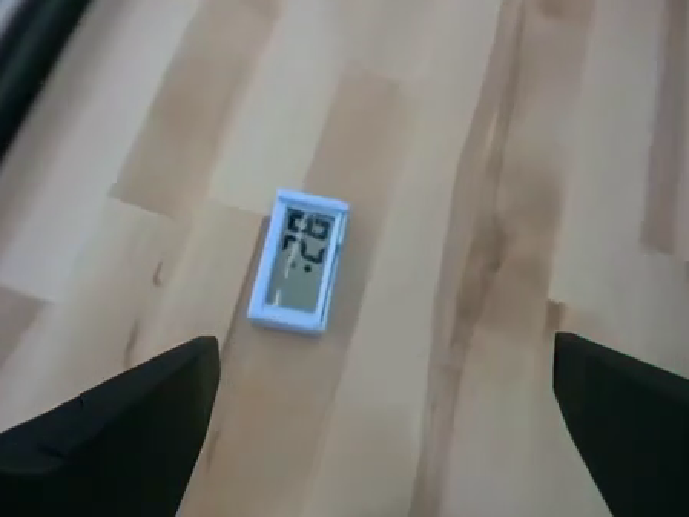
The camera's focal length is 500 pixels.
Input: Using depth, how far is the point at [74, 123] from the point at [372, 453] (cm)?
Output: approx 21.3 cm
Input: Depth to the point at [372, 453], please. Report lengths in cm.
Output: The point at [372, 453] sits about 21.5 cm away.
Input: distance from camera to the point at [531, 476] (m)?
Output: About 0.219 m from the camera.
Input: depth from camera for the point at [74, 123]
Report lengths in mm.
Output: 245 mm.
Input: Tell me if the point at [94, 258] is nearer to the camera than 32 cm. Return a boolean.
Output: true
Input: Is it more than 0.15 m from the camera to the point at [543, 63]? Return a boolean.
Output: true
